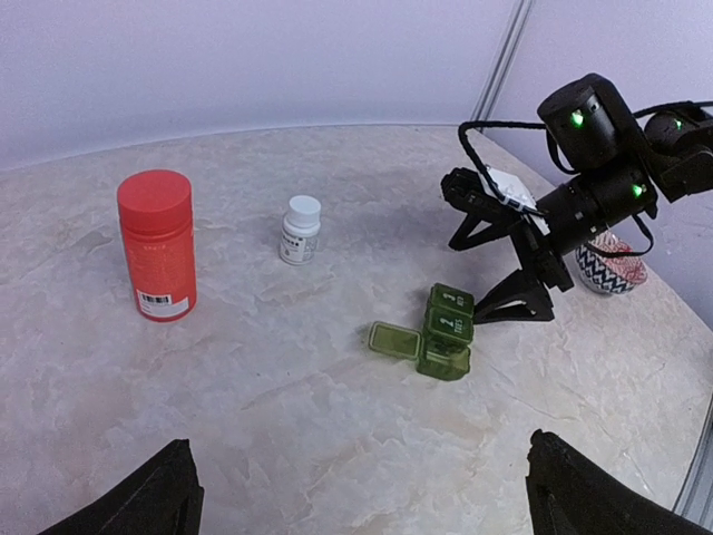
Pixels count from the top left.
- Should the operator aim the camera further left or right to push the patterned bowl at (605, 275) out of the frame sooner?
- left
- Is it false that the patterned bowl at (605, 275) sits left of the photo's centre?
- yes
